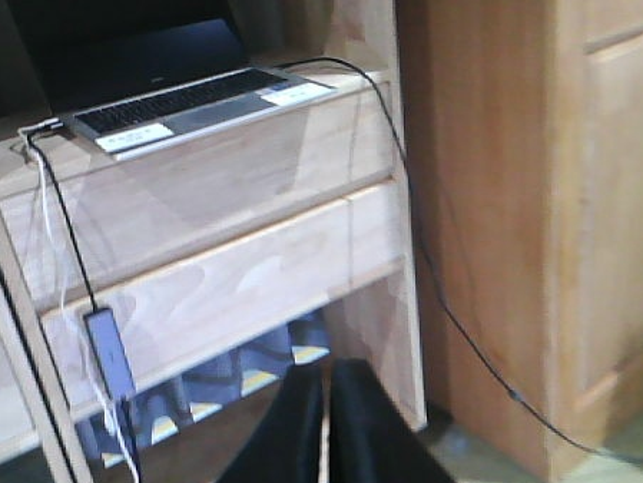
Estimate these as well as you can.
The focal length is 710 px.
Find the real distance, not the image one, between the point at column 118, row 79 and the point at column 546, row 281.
71.8 centimetres
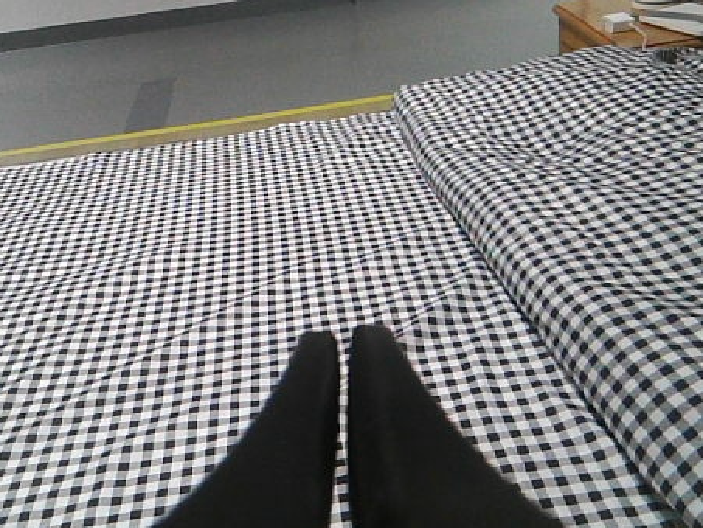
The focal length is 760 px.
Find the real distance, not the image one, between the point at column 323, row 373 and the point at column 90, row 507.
68.8 centimetres
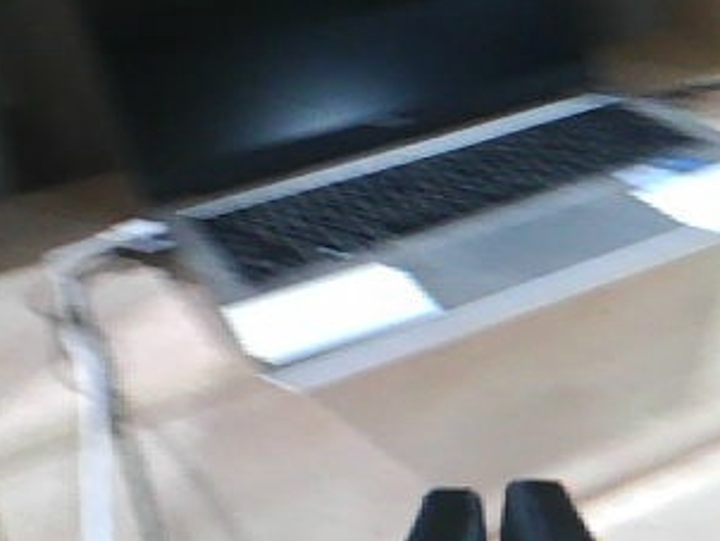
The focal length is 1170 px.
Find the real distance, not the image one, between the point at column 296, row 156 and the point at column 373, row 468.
20.9 centimetres
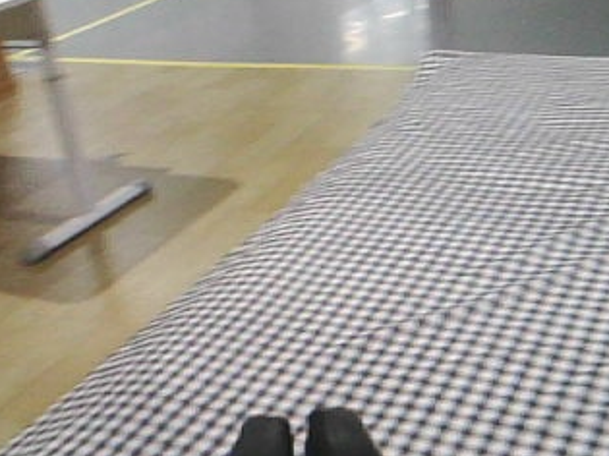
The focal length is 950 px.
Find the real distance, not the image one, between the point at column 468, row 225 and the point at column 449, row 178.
16.0 centimetres
